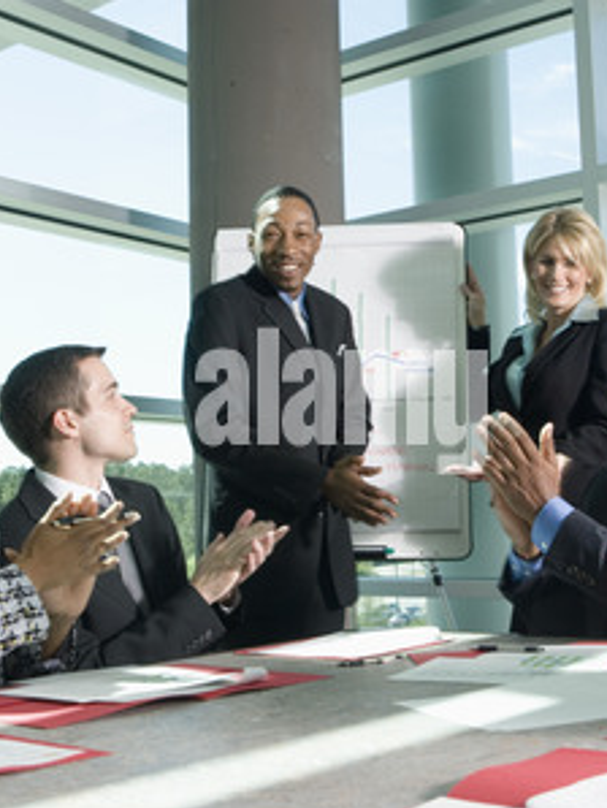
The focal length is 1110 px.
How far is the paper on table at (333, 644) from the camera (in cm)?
186.4
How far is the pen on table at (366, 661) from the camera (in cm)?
164.6
